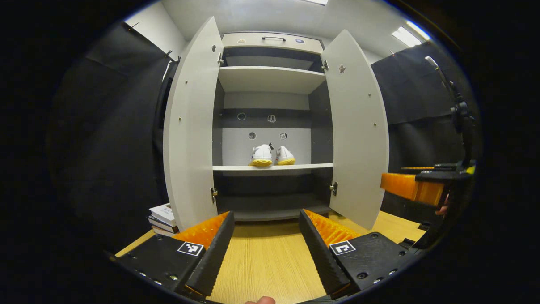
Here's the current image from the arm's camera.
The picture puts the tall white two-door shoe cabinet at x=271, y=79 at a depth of 58.4 cm.
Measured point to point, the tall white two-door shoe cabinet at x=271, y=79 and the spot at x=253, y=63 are 19.8 cm apart.
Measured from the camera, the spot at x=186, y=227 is 22.3 cm away.
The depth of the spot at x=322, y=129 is 61.7 cm.
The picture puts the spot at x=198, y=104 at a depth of 32.6 cm.
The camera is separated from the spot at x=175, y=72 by 78.5 cm.
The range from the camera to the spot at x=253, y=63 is 63.8 cm.
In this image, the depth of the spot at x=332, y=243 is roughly 7.8 cm.
